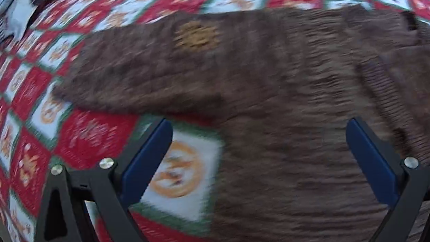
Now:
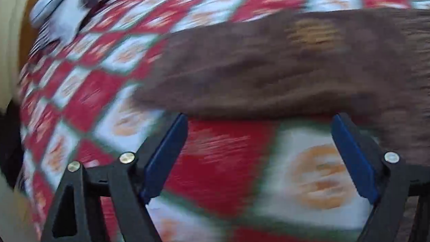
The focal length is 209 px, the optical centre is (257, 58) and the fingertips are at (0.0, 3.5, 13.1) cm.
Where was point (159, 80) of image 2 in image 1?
[73, 76]
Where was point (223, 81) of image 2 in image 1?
[111, 79]
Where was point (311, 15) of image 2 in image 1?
[205, 16]
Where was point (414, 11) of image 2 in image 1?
[320, 11]
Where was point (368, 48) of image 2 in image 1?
[247, 51]
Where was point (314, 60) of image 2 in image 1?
[187, 62]
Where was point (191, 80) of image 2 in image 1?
[92, 78]
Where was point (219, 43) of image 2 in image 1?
[121, 44]
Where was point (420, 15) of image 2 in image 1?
[325, 16]
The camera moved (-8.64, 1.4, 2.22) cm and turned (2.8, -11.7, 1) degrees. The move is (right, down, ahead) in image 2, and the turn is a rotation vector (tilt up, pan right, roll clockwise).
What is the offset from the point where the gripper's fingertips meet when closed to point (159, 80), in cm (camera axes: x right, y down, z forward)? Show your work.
In image 1: (73, 76)
Lens distortion: too large to triangulate
Depth ≈ 21.0 cm
Right of the camera ≈ -10.8 cm
Down from the camera ≈ 2.4 cm
Offset = (right, down, depth) − fingertips = (-10.8, 2.4, 21.0) − (0.0, 3.5, 13.1) = (-10.8, -1.1, 7.9) cm
Between the fingers? no
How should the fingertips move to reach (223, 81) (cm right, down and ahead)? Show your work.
In image 1: (111, 79)
Lens distortion: too large to triangulate
Depth ≈ 19.5 cm
Right of the camera = (x − centre x) × depth / focal length = (223 − 257) × 19.5 / 209 = -3.2 cm
Down from the camera = (y − centre y) × depth / focal length = (81 − 58) × 19.5 / 209 = 2.1 cm
Offset = (right, down, depth) − fingertips = (-3.2, 2.1, 19.5) − (0.0, 3.5, 13.1) = (-3.2, -1.4, 6.4) cm
Between the fingers? no
